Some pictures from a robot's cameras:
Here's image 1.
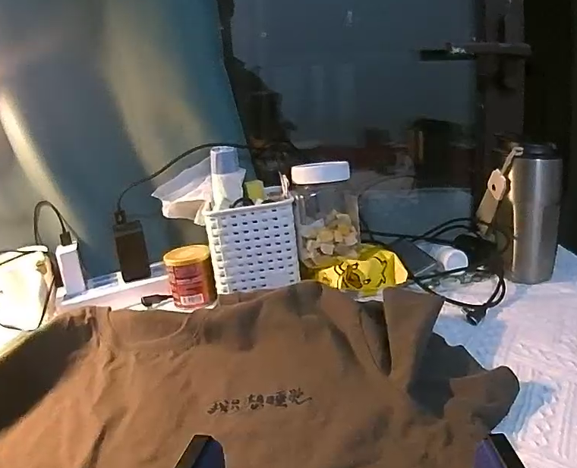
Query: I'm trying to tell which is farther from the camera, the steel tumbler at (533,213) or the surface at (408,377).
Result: The steel tumbler at (533,213) is the more distant one.
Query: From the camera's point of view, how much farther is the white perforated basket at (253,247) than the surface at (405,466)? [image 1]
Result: I'd say 25.1 cm.
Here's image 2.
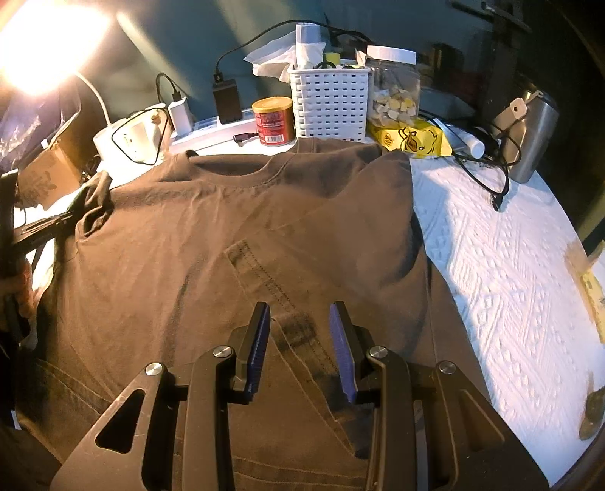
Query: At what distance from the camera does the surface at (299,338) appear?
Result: Roughly 14.9 cm.
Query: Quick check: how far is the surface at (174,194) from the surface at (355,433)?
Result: That's roughly 29.5 cm.
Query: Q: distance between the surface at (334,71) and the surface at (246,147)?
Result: approx 17.0 cm
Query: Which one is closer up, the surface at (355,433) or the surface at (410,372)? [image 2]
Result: The surface at (410,372) is the nearer one.
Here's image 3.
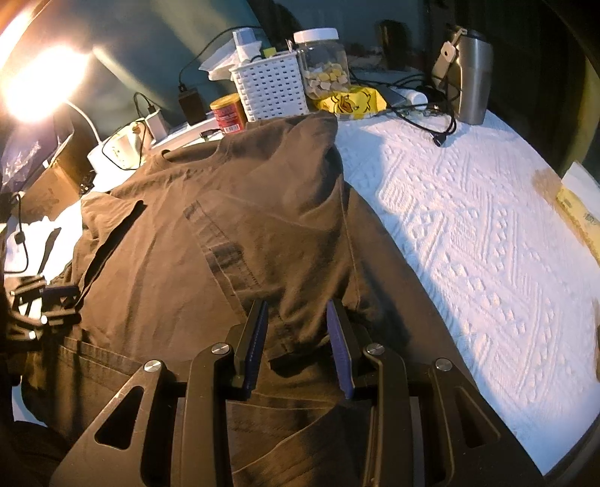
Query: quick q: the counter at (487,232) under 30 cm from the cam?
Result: yep
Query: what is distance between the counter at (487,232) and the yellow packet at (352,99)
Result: ~24.4 cm
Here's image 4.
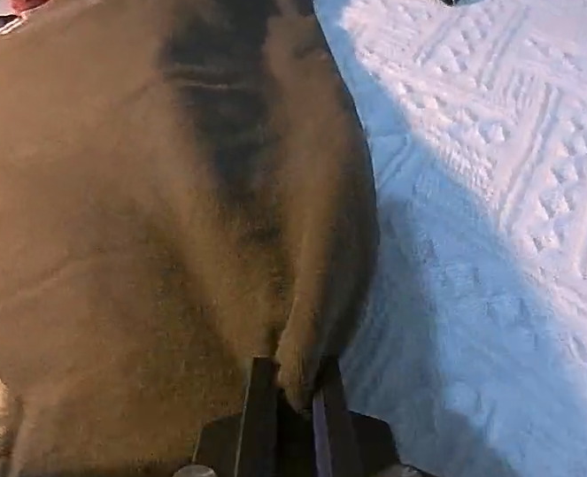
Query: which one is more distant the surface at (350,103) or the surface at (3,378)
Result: The surface at (350,103), it's more distant.
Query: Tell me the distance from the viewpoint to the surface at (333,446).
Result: Around 8.9 cm.
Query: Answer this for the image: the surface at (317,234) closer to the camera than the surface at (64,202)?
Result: yep
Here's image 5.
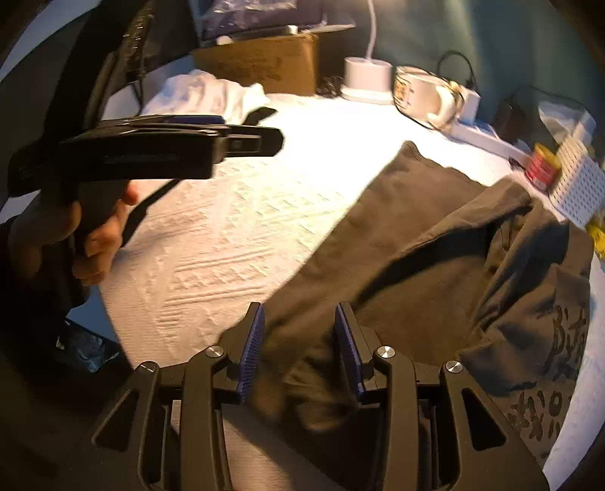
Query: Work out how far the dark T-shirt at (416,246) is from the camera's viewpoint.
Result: Approximately 13.9 cm.
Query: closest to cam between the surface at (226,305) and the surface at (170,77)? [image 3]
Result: The surface at (226,305) is nearer the lens.
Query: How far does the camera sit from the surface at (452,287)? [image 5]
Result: Approximately 13.5 cm.
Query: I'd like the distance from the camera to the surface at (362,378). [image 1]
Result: I'd say 34.8 cm.
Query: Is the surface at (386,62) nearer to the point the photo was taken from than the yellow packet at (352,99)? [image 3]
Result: nope
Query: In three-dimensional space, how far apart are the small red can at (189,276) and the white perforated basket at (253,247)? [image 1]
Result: roughly 8.5 cm
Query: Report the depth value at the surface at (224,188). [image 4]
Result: Roughly 17.3 cm.
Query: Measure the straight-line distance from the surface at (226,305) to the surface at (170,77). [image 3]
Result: Just about 42.1 cm.
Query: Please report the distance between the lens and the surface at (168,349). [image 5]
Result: The depth is 15.0 cm.
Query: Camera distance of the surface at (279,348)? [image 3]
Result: I'd say 12.8 cm.
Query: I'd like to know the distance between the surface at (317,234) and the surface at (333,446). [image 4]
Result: roughly 7.4 cm
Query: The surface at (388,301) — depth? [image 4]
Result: The camera is 16.1 cm from the surface at (388,301).
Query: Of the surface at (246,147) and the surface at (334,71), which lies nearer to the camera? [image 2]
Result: Pretty sure it's the surface at (334,71).
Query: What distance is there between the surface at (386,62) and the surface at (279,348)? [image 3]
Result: 68.6 cm
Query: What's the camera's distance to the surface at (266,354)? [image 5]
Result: About 12.8 cm from the camera.
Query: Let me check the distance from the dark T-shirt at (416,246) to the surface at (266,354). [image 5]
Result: Looks like 11.6 cm.
